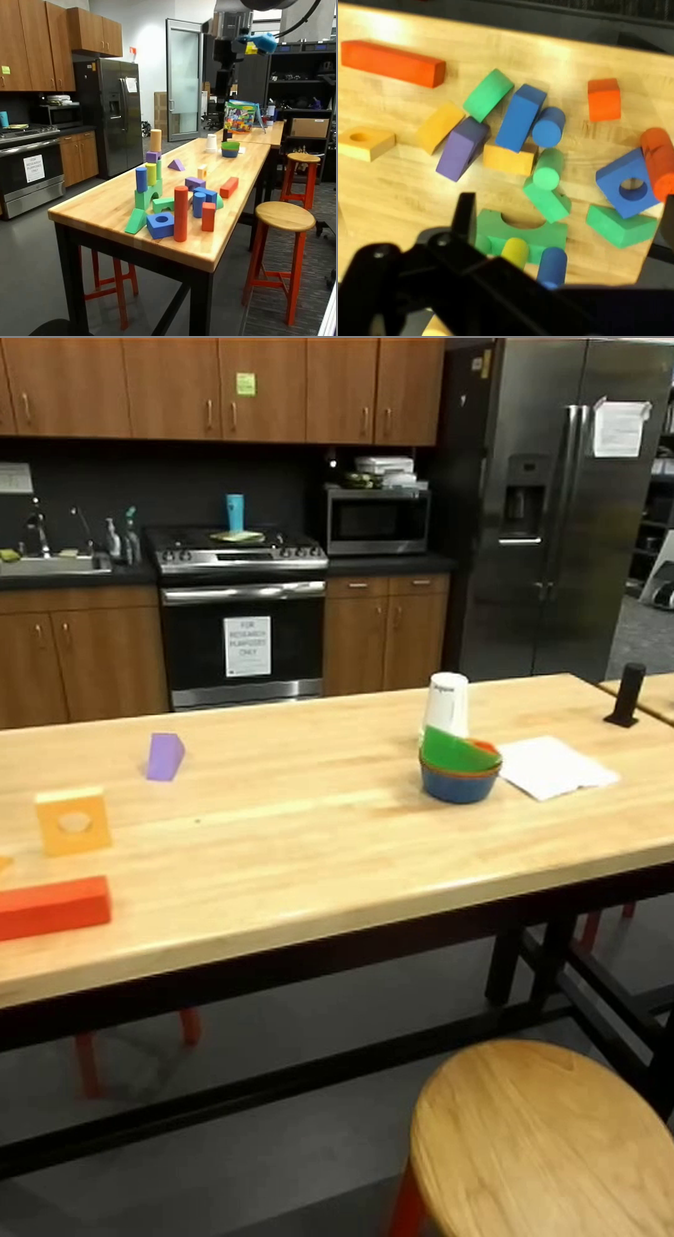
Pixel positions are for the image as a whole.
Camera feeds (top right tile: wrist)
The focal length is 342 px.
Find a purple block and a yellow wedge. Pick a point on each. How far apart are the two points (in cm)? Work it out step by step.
Purple block: at (460, 150), depth ≈ 47.9 cm
Yellow wedge: at (441, 127), depth ≈ 52.2 cm
Gap across the image ≈ 5.2 cm
Depth gap = 52.2 - 47.9 = 4.3 cm
Straight-line distance = √(gap across the image² + depth gap²) = √(5.2² + 4.3²) = 6.7 cm
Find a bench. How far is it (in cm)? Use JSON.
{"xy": [381, 196], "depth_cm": 64.4}
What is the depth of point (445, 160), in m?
0.491
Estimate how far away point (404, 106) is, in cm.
55.7
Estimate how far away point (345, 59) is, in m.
0.507
